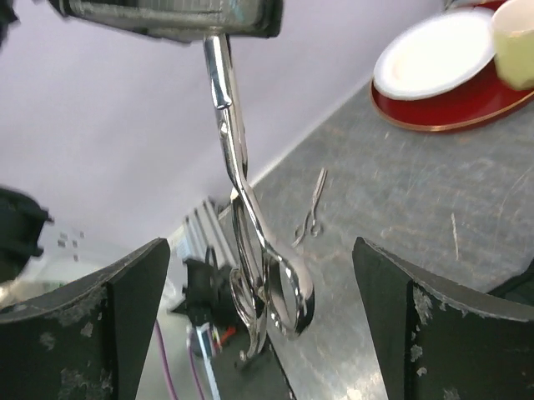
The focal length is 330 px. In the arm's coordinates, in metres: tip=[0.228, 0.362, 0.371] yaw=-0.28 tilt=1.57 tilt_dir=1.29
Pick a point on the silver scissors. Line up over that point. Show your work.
Silver scissors: pixel (315, 228)
Spot straight below the gripper: (430, 382)
Offset right in the image ≈ -0.113 m
Offset up in the image ≈ 0.260 m
Image right, in the arm's axes = (cos(yaw), sin(yaw)) = (cos(-0.28), sin(-0.28)) = (0.961, -0.276)
Image up, in the arm's axes = (-sin(yaw), cos(yaw)) = (0.276, 0.961)
Move = offset right * image right + offset up * image up = -0.113 * (0.961, -0.276) + 0.260 * (0.276, 0.961) = (-0.037, 0.281) m
Goal = tip + move = (0.228, 0.362) + (-0.037, 0.281) = (0.191, 0.643) m
Length of the move = sqrt((-0.037)^2 + 0.281^2) = 0.283 m
Lined up before the move (within 0.02 m)? 0.283 >= 0.02, so no
